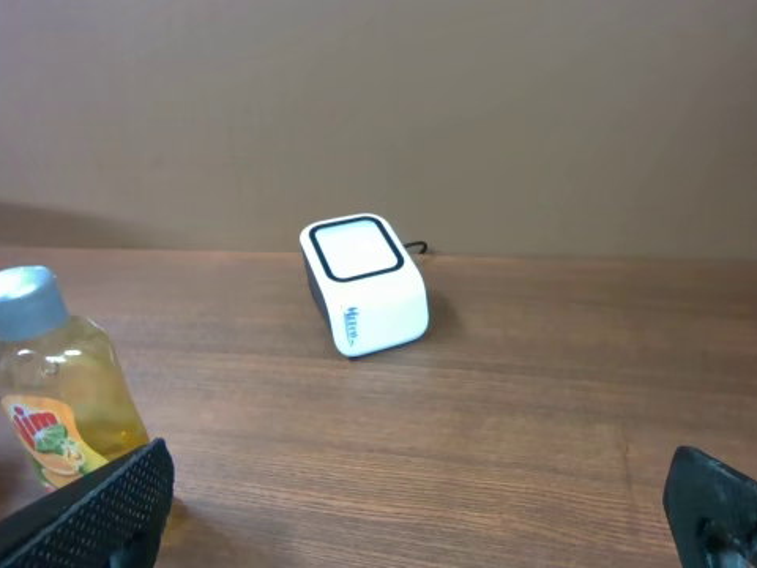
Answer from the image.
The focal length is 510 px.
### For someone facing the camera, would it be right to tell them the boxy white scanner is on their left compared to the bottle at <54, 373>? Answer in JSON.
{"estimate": "yes"}

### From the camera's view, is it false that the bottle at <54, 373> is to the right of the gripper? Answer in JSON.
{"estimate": "yes"}

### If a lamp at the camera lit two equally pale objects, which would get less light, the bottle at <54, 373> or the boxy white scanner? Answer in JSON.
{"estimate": "the boxy white scanner"}

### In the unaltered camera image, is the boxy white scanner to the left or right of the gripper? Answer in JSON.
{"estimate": "left"}

